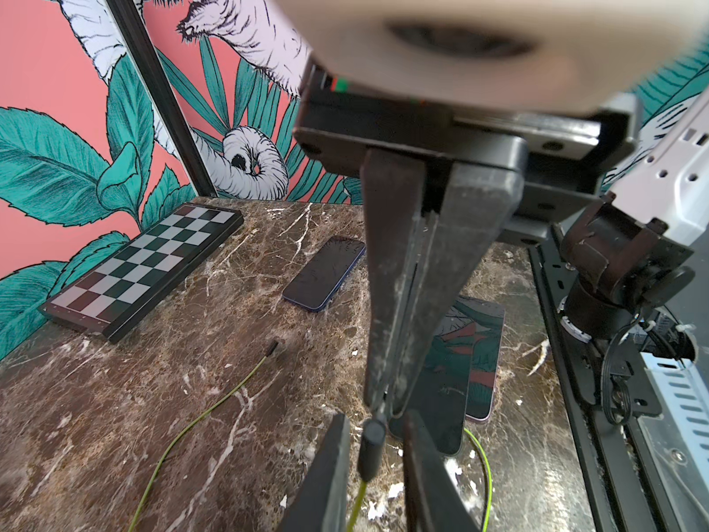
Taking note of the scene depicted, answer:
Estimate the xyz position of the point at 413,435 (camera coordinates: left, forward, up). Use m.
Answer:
(-0.016, 0.081, -0.043)

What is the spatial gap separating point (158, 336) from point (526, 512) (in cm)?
46.7

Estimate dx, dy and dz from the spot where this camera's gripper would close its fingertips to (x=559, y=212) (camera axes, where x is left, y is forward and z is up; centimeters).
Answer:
(-7.0, 1.0, 6.7)

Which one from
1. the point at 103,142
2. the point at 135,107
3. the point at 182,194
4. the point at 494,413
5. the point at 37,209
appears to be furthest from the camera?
the point at 182,194

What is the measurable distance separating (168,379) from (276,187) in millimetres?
474

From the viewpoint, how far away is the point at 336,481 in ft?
0.239

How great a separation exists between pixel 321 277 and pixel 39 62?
1.742ft

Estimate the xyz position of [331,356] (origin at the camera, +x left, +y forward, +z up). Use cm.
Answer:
(2.7, 37.4, -10.4)

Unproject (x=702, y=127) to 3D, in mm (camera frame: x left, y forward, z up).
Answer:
(-268, 208, 99)

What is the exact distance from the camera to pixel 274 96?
1.974ft

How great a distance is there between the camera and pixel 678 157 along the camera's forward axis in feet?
0.717

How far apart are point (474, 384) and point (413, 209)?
29.0 cm

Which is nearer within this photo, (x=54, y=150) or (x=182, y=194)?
(x=54, y=150)

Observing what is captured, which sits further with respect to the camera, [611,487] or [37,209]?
[37,209]

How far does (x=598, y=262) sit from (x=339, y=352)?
29.2cm

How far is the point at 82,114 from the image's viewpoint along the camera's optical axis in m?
0.540

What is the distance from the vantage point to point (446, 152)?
0.265 ft

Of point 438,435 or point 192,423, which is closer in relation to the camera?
point 438,435

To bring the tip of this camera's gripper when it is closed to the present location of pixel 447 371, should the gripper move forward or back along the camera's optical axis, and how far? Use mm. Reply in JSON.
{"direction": "forward", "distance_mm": 235}

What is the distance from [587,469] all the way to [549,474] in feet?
0.112

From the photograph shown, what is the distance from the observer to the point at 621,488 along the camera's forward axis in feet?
0.795

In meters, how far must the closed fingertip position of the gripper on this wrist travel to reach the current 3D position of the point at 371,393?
0.009

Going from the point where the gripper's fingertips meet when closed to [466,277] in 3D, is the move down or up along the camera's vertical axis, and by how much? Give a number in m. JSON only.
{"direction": "up", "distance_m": 0.045}

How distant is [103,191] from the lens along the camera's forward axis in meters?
0.585

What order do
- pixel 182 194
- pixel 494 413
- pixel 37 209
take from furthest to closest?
pixel 182 194, pixel 37 209, pixel 494 413

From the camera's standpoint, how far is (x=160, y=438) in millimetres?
334

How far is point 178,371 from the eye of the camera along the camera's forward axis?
15.37 inches
